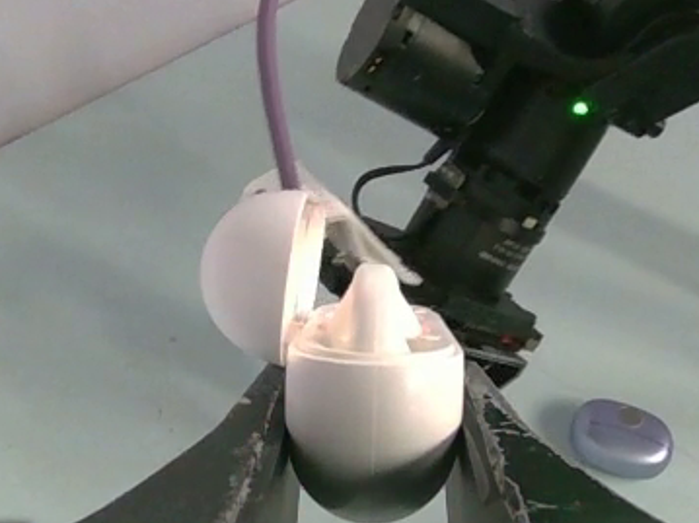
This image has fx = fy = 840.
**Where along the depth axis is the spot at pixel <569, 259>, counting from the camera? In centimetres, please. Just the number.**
65.5

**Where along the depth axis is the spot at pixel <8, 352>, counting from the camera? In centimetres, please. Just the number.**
55.0

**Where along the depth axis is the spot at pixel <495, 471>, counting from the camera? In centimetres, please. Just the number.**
9.3

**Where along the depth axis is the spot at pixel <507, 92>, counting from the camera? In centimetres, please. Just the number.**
35.4

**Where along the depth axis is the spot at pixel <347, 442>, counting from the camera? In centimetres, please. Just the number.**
10.4

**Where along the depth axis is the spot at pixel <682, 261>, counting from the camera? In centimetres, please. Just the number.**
66.3

